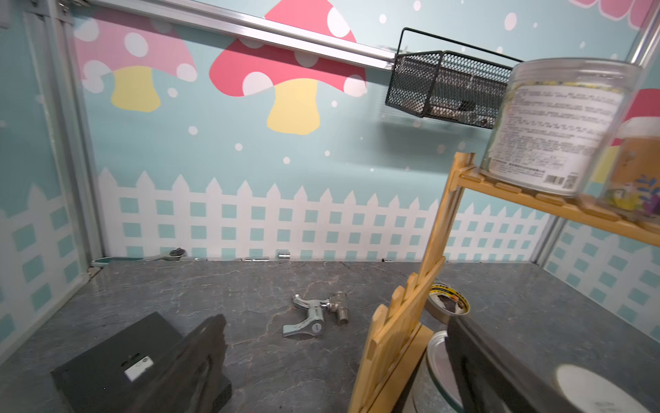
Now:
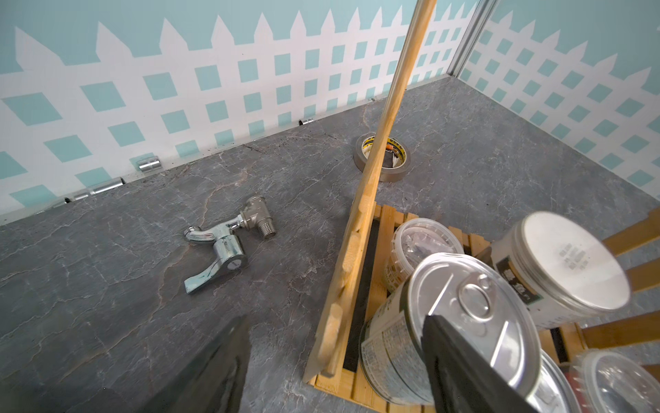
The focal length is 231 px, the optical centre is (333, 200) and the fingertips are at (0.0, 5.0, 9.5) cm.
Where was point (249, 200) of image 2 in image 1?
[336, 292]
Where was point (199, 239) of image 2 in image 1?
[300, 303]
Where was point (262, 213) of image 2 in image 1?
[343, 304]
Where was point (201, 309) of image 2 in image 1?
[286, 349]
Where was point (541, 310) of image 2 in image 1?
out of view
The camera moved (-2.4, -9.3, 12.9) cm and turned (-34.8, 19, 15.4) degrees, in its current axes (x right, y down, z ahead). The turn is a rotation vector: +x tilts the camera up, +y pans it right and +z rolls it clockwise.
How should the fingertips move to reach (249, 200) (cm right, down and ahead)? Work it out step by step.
In image 1: (336, 292)
Lens distortion: small, but non-square pixels can throw off triangulation
Depth by eye ≈ 29.2 cm
Right of the camera = (x − centre x) × depth ÷ focal length = (249 − 333) × 29.2 ÷ 231 = -10.6 cm
Down from the camera = (y − centre y) × depth ÷ focal length = (200 − 200) × 29.2 ÷ 231 = 0.0 cm
From the fingertips = (right, down, depth) − fingertips = (-10.6, 0.0, 29.2) − (0.0, 5.0, 9.5) = (-10.6, -5.0, 19.7) cm
If I closed now, would that point be between the fingertips? no
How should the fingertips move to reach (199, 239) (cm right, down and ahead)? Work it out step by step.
In image 1: (300, 303)
Lens distortion: small, but non-square pixels can throw off triangulation
Depth by eye ≈ 26.5 cm
Right of the camera ≈ -15.4 cm
Down from the camera ≈ 4.2 cm
From the fingertips = (right, down, depth) − fingertips = (-15.4, 4.2, 26.5) − (0.0, 5.0, 9.5) = (-15.4, -0.8, 17.0) cm
If I closed now, would that point be between the fingertips? no
